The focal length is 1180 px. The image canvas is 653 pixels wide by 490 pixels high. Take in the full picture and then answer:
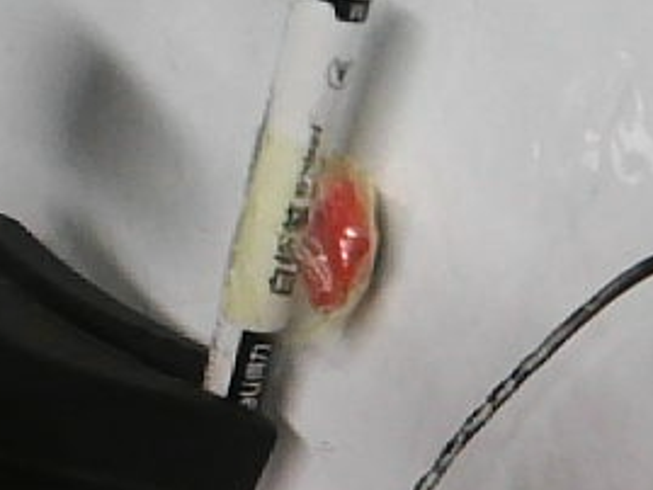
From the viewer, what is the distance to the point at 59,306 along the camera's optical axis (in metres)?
0.253

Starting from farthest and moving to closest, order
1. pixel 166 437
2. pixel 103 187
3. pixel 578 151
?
pixel 103 187 > pixel 166 437 > pixel 578 151

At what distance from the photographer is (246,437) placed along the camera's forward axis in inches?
10.41

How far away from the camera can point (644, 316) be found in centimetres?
21.6

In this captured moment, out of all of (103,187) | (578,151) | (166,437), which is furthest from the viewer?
(103,187)

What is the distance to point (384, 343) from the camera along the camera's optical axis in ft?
0.855

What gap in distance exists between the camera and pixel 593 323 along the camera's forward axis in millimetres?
223

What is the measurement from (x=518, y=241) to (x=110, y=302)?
0.302 feet

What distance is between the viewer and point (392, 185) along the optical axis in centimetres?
26.2

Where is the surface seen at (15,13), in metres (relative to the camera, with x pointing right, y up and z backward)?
(-0.096, 0.071, -0.381)

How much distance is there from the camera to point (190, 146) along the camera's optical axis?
12.33 inches

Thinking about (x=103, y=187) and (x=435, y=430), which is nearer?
(x=435, y=430)

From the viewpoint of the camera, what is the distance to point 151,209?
323 millimetres

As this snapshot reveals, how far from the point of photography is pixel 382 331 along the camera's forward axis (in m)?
0.261

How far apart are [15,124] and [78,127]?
3.4 cm

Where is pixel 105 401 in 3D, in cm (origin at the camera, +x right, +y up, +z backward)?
(-4.5, -3.2, -24.4)

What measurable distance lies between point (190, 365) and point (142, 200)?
67mm

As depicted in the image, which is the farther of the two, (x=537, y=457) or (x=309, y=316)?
(x=309, y=316)

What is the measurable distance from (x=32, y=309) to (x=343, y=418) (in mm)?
72

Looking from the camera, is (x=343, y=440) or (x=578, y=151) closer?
(x=578, y=151)

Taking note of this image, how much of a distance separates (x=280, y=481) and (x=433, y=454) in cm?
4.9

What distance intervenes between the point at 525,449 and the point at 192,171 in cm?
12.4

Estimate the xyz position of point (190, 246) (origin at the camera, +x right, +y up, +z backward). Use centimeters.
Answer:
(-3.5, 0.0, -31.0)
